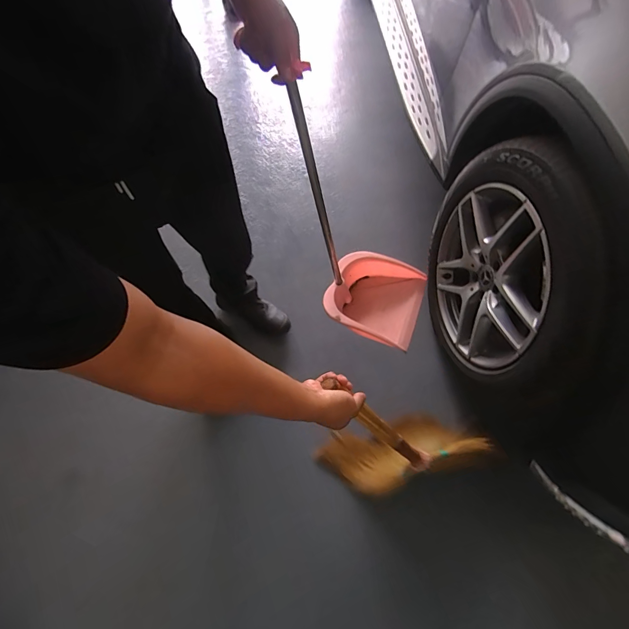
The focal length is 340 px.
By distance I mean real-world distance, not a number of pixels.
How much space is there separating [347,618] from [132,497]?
72.0 cm

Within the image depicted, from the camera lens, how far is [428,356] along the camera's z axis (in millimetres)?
1186

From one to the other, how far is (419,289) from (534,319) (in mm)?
298

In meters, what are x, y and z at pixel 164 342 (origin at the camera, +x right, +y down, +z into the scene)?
(-0.139, 0.026, 0.316)

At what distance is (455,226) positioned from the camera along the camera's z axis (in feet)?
3.500

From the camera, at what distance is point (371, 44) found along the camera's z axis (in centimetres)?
189.3

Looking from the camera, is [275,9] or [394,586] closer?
[275,9]

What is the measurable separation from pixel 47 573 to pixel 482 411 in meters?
1.176

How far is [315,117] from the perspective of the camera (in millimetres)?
1751

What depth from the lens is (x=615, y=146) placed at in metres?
0.546

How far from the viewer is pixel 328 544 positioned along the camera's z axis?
3.559 feet

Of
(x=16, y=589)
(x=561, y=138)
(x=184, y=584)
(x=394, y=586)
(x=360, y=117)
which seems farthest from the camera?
(x=360, y=117)

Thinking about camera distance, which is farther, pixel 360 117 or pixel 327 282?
pixel 360 117

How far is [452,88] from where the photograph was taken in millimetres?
1087

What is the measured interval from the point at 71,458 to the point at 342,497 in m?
0.826

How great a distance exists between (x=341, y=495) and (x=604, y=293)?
931 mm

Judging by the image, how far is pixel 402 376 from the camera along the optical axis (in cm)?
118.5

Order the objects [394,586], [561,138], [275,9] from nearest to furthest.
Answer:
[275,9], [561,138], [394,586]

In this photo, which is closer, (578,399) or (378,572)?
(578,399)

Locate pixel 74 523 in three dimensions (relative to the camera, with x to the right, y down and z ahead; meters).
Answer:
(-0.628, 0.546, 0.892)

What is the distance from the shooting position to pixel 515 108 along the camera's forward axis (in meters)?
0.788

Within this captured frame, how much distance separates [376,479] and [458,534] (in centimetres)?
32.3

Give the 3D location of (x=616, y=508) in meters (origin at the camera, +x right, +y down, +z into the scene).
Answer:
(0.623, 0.400, 0.703)
